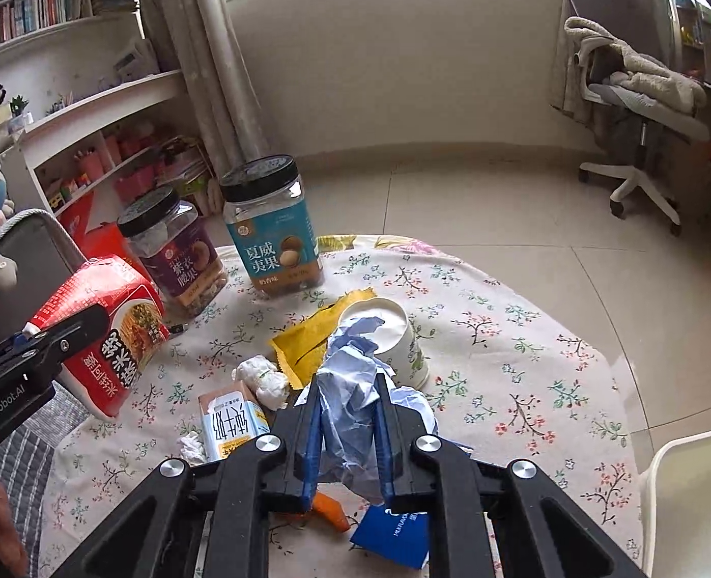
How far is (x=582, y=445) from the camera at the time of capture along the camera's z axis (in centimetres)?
18.7

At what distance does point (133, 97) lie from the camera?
2.516 ft

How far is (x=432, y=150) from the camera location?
54.97 inches

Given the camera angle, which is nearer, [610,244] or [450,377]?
[450,377]

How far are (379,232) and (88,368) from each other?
0.925m

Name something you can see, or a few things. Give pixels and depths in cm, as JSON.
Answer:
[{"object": "crumpled pale blue paper", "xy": [356, 382], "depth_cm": 10.8}, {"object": "yellow wrapper", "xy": [310, 336], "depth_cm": 30.6}, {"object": "blue packet", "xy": [391, 534], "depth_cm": 16.2}, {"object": "milk carton", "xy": [231, 422], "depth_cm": 22.4}, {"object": "white paper cup", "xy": [396, 331], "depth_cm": 22.4}]

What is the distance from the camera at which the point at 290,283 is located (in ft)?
1.269

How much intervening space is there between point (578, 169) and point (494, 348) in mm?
1390

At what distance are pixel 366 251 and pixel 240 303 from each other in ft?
0.600

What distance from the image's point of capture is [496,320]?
1.053ft

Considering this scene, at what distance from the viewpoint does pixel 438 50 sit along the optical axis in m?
1.057

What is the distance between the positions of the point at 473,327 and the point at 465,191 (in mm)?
972

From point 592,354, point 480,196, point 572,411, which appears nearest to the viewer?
point 572,411

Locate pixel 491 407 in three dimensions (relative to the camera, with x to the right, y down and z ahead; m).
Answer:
(0.118, 0.100, 0.240)

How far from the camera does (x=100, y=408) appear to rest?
126 millimetres

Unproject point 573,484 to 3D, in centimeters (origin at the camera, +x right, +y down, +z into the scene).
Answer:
(17.4, 15.0, 16.5)

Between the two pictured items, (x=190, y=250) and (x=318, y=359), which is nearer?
(x=318, y=359)

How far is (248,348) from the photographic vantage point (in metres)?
0.334
